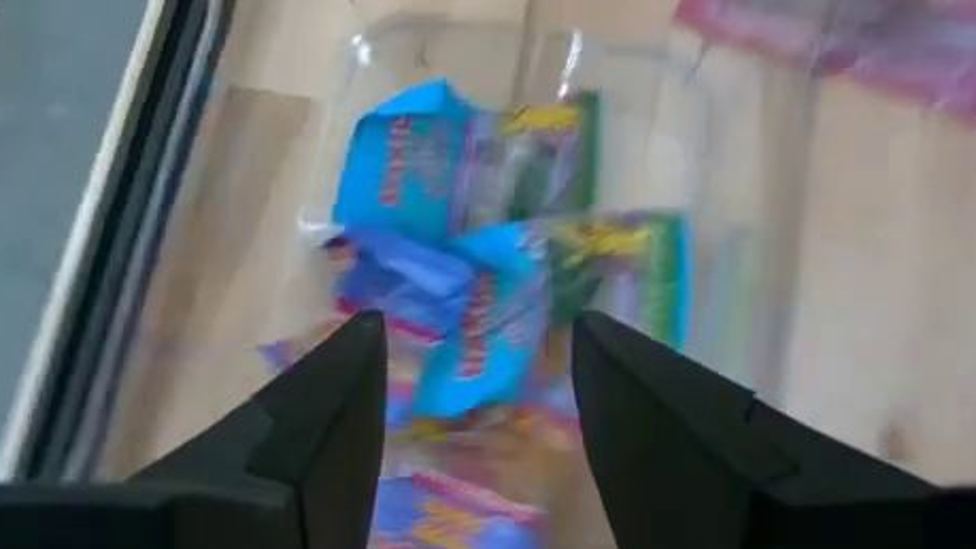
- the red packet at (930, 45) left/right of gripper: right
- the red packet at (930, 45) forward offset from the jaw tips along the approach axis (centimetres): 15.2
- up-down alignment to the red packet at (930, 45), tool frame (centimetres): up by 3.1
